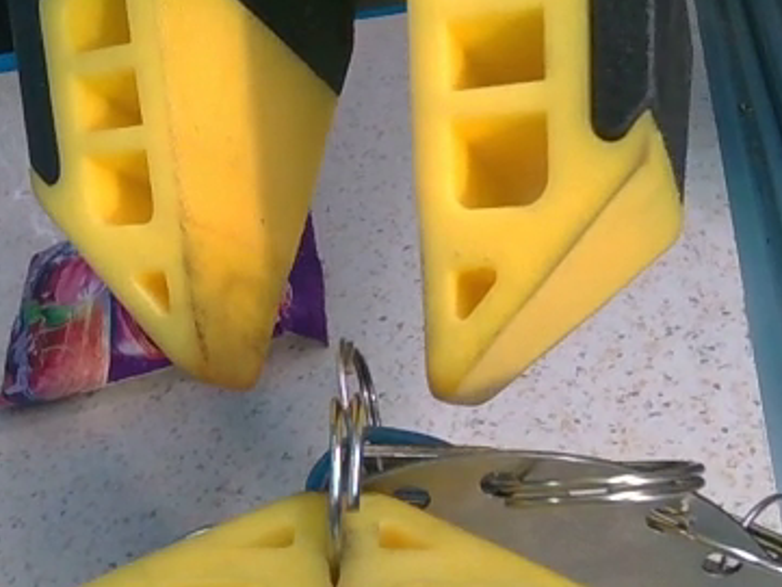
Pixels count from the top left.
State the lateral offset of the purple snack packet @ x=66, y=334 with respect to the gripper tips. Report lengths in centimetres. Round it.
left by 13

Please estimate how far the purple snack packet @ x=66, y=334 lies ahead of the gripper tips along its pointing axis. Report lengths in centimetres. Round it. Number only.
26

